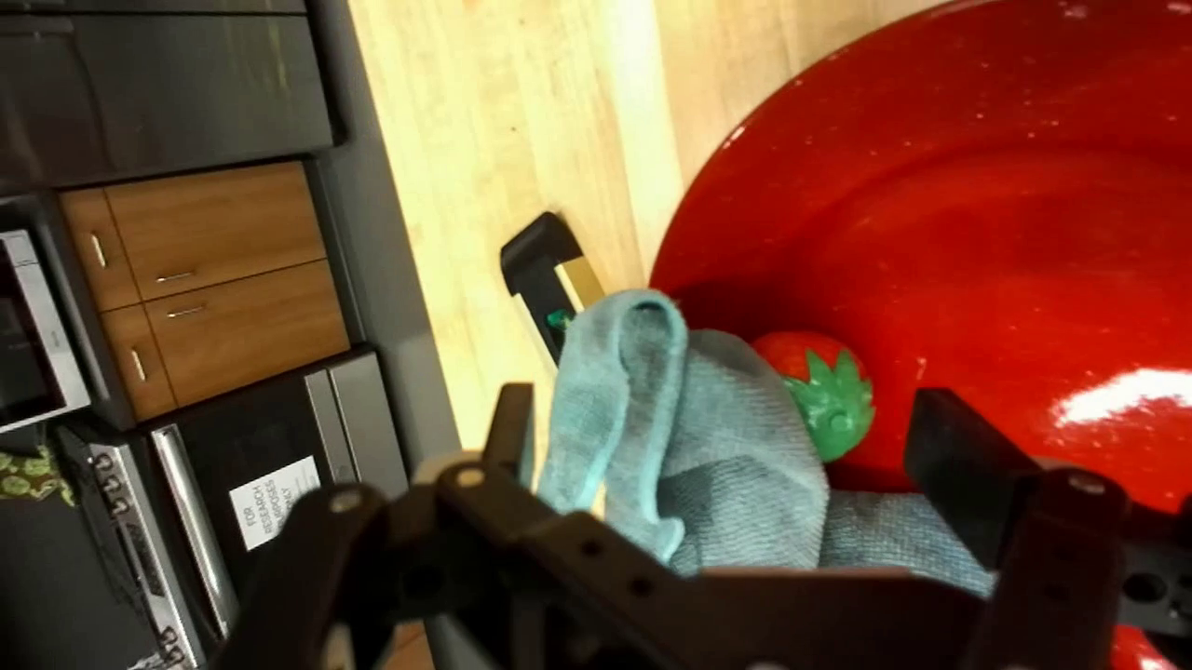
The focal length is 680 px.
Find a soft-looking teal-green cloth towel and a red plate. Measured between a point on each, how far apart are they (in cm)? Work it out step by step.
Soft-looking teal-green cloth towel: pixel (676, 424), depth: about 19.3 cm
Red plate: pixel (933, 215), depth: about 20.5 cm
Difference across the image: about 10.0 cm
Depth difference = 20.5 - 19.3 = 1.2 cm
Distance = sqrt(difference across the image^2 + depth difference^2) = sqrt(10.0^2 + 1.2^2) = 10.1 cm
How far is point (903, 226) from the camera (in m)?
0.212
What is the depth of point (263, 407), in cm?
220.6
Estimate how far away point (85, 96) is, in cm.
176.6
